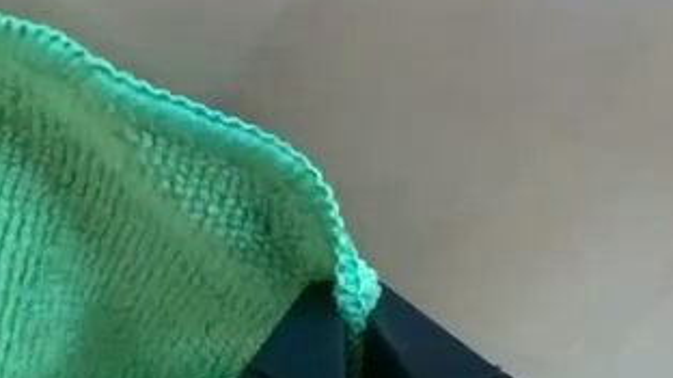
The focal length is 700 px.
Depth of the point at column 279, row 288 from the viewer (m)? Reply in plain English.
Roughly 0.108 metres.
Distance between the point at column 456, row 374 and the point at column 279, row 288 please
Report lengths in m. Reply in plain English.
Just about 0.040 metres.
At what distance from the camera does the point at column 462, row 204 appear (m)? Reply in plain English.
About 0.123 metres.
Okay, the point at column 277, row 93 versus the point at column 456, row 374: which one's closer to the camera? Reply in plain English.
Looks like the point at column 456, row 374.
